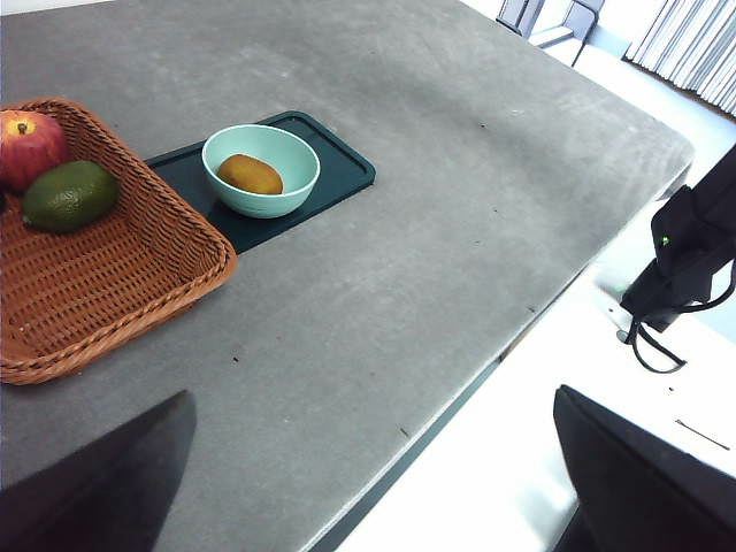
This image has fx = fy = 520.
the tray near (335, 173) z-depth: 0.652 m
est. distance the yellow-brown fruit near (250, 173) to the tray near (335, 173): 0.137 m
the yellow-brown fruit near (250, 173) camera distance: 0.543 m
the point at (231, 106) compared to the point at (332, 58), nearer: the point at (231, 106)
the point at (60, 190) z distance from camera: 0.456 m
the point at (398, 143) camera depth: 0.732 m
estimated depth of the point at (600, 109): 0.951 m
